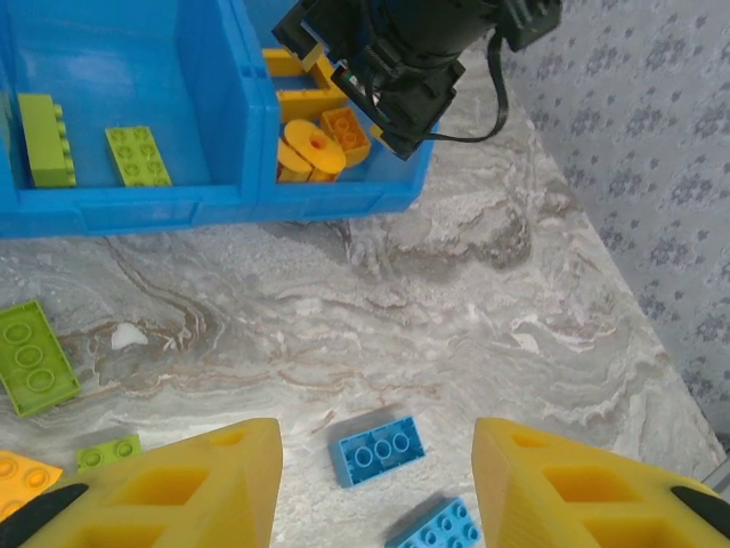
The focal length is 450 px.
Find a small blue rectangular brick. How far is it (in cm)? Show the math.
Position in the image: (379, 450)
Opposite edges: (335, 467), (419, 437)
Size in pixels = sqrt((419 - 335)^2 + (467 - 437)^2) = 89 px
Physical size ≈ 6.6 cm
Depth = focal length * physical size / size in pixels = 450 * 6.6 / 89 = 33.4 cm
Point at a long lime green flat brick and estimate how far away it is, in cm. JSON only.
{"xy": [34, 356], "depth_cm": 26.1}
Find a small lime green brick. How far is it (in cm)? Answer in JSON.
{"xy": [108, 453], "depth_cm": 24.9}
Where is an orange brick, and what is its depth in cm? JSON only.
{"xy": [23, 474], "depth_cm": 22.9}
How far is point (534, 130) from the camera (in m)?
0.665
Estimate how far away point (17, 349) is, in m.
0.258
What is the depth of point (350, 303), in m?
0.386
